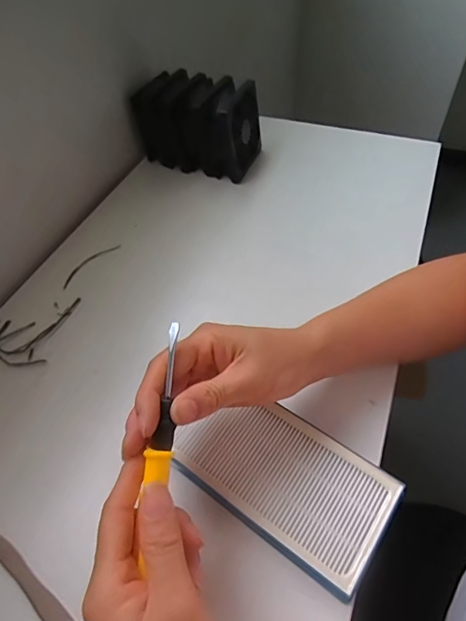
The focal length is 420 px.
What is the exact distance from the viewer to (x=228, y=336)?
0.922ft

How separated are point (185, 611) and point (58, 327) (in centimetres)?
29.8

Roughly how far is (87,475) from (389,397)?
0.260 m

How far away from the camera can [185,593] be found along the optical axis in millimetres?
201

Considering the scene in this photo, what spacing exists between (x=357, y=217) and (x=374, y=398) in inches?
10.72

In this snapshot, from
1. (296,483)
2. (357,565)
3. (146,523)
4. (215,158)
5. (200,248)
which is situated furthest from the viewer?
(215,158)

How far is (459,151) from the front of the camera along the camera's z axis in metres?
1.691

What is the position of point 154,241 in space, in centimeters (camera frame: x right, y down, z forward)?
(-9.3, -8.2, 49.9)

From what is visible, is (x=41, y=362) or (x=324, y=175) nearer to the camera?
(x=41, y=362)

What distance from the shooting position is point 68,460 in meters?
0.348

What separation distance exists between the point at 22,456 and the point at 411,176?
1.825 feet

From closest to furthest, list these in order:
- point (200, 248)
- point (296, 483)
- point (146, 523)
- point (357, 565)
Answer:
point (146, 523)
point (357, 565)
point (296, 483)
point (200, 248)

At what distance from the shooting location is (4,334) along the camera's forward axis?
1.365 feet

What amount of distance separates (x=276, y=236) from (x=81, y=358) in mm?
279

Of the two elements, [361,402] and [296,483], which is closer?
[296,483]

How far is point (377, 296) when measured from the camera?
357 mm

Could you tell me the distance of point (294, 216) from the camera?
554mm

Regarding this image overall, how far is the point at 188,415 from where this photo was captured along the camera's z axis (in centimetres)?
24.9

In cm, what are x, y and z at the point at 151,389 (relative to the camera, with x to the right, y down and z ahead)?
(-4.8, 4.7, 24.9)

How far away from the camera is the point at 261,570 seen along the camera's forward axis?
0.289 m

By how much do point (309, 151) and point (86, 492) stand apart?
1.707 feet

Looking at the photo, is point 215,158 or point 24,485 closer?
point 24,485

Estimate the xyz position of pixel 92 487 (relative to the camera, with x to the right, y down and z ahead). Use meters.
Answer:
(-0.111, 0.140, 0.334)
